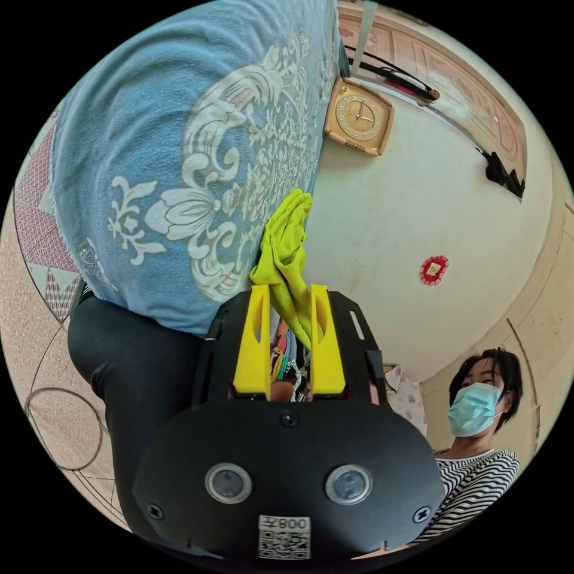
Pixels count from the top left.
If you measured from the camera, would the surface at column 391, row 318 or the surface at column 313, row 265 be closer? the surface at column 313, row 265
Checking: how far is the surface at column 418, row 217 from the surface at column 400, row 260? 0.46 metres
Determine whether the surface at column 162, row 341 or the surface at column 418, row 217 is closer to the camera. the surface at column 162, row 341
What distance is the surface at column 400, row 260 from the camera at? 1.44 metres
the surface at column 272, row 213 further than 0.2 metres from cam yep
Tell me the distance from the viewpoint to the surface at column 415, row 397. 2.18 metres
The surface at column 313, row 265 from the surface at column 162, row 341, distance? 1.61 metres
